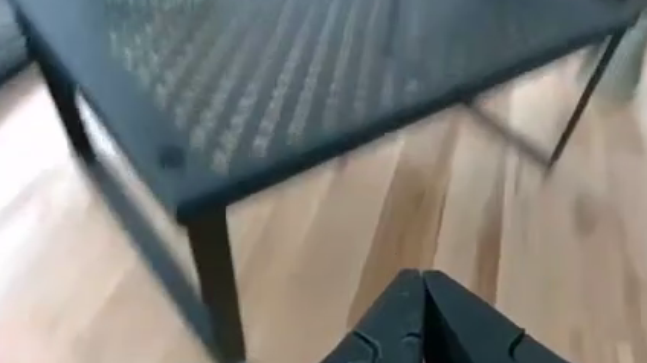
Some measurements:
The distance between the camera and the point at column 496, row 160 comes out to 43.4 centimeters.
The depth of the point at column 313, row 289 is 32.4 centimeters.
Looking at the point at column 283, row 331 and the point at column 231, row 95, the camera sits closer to the point at column 231, row 95.
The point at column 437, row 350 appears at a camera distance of 8.2 centimeters.
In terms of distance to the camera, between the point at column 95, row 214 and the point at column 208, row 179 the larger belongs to the point at column 95, row 214.
